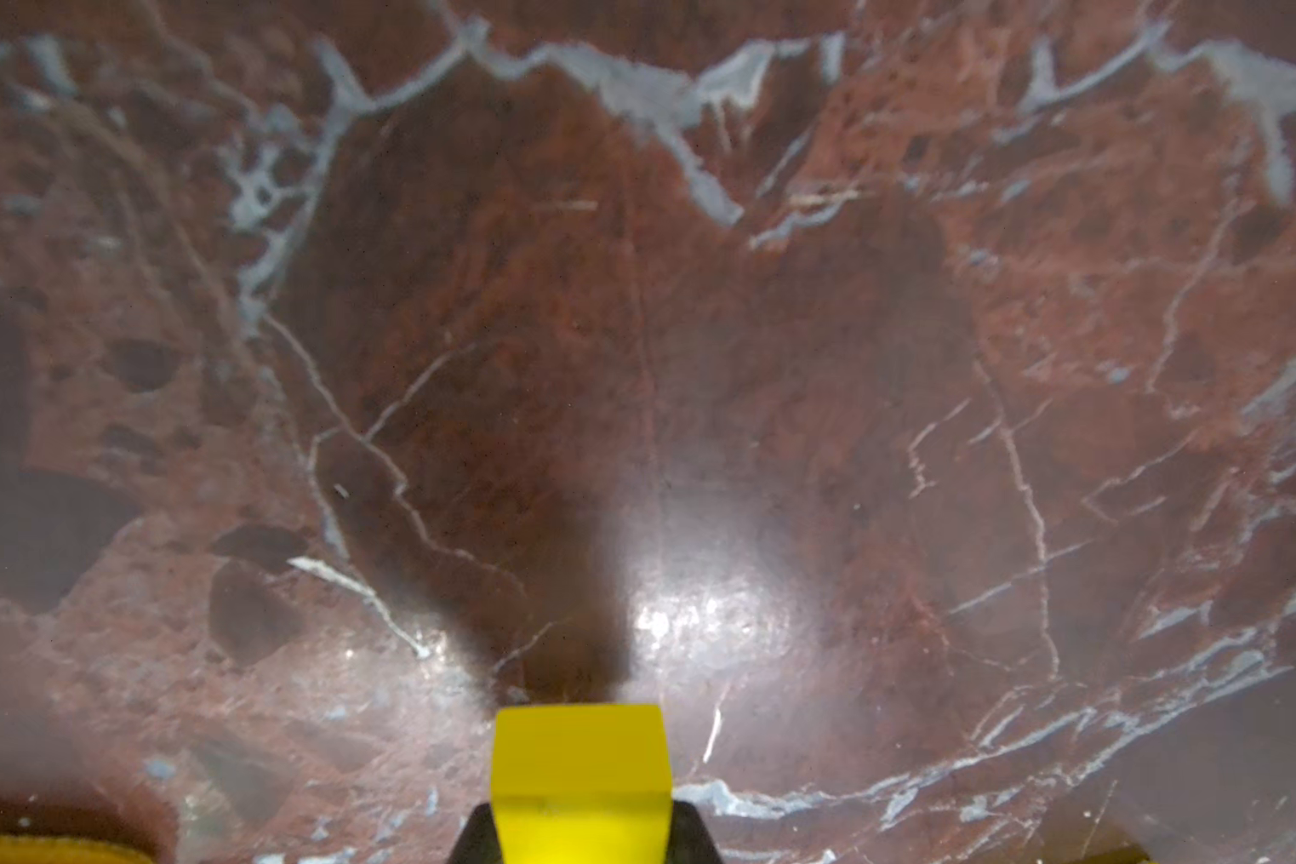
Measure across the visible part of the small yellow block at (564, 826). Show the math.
Real span ≈ 2.5 cm
Edge pixels: (496, 826), (669, 826)
Apparent span = 669 − 496 = 173 px
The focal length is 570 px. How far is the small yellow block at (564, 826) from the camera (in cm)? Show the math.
Distance = focal length × real span ÷ apparent span = 570 × 2.5 ÷ 173 = 8.2 cm
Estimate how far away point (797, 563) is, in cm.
10.3
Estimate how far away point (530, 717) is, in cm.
8.5
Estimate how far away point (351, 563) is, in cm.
9.1
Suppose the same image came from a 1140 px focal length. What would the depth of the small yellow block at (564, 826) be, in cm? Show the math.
Distance = focal length × real span ÷ apparent span = 1140 × 2.5 ÷ 173 = 16.5 cm
